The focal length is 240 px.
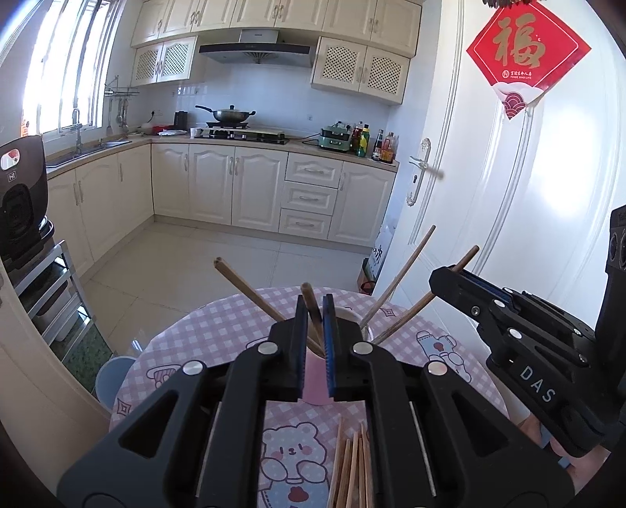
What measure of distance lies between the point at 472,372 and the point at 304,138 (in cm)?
210.0

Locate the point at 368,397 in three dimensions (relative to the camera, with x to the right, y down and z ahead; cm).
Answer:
(1.6, 4.8, 6.1)

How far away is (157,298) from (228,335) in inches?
46.15

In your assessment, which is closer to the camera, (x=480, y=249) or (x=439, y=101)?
(x=480, y=249)

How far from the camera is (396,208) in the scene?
1.638 m

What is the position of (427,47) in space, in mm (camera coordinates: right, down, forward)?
(802, -1385, 1173)

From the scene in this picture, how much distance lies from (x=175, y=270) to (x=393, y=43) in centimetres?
230.7

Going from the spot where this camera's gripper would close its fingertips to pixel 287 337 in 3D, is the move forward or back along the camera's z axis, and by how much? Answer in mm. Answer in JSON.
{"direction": "back", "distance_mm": 44}

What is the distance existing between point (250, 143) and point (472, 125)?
148.0 centimetres

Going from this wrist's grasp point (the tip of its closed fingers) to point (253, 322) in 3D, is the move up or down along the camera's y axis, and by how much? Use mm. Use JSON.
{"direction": "down", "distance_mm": 93}

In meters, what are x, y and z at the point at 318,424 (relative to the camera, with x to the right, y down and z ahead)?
(0.004, 0.217, 0.225)

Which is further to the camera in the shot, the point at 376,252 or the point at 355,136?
the point at 355,136

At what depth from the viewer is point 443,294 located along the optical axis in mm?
128

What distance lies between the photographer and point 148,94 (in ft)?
5.792

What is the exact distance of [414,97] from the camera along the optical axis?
4.696ft

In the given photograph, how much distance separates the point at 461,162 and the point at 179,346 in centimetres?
76.1

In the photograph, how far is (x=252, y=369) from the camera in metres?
0.066

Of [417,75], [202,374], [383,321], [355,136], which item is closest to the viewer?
[202,374]

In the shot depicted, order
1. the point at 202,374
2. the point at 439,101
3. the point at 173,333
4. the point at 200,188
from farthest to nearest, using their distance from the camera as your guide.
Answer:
the point at 200,188 → the point at 439,101 → the point at 173,333 → the point at 202,374

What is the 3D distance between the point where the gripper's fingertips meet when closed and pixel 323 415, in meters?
0.207

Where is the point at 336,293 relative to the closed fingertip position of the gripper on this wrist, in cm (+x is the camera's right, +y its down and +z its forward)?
(4.0, 6.5, 32.0)

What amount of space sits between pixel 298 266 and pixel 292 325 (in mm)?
1636

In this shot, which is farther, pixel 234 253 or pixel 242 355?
pixel 234 253

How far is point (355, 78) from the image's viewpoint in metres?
1.581

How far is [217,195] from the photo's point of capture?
180.3 cm

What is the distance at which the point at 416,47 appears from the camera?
4.329 feet

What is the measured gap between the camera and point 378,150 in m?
1.717
